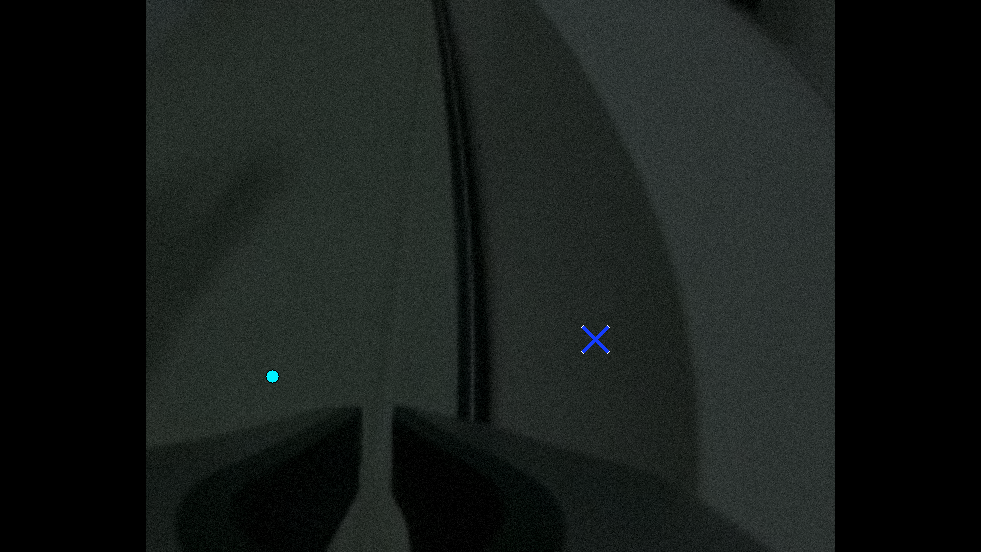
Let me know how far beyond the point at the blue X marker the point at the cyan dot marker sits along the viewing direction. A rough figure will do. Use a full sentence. Depth-wise, the point at the cyan dot marker exceeds the point at the blue X marker by 3in.
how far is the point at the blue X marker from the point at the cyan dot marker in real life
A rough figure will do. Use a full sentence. In the real scene, the point at the cyan dot marker and the point at the blue X marker are separated by 10in, point to point.
